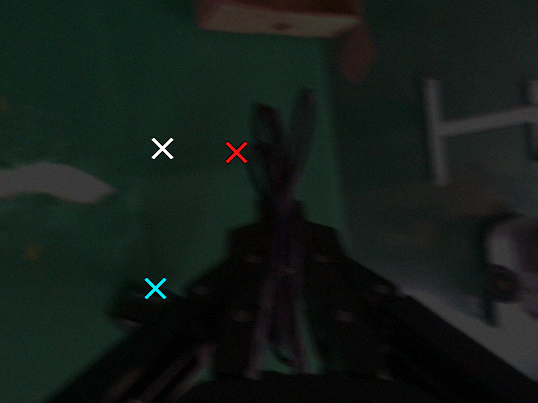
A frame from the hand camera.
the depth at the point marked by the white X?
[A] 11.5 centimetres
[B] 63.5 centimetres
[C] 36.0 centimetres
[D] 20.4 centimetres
C
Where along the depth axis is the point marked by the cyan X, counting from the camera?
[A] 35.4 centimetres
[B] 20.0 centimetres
A
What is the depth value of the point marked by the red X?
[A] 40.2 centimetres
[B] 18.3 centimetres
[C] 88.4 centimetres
A
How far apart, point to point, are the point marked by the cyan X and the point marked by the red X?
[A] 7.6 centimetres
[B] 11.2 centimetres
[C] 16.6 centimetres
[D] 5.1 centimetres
C
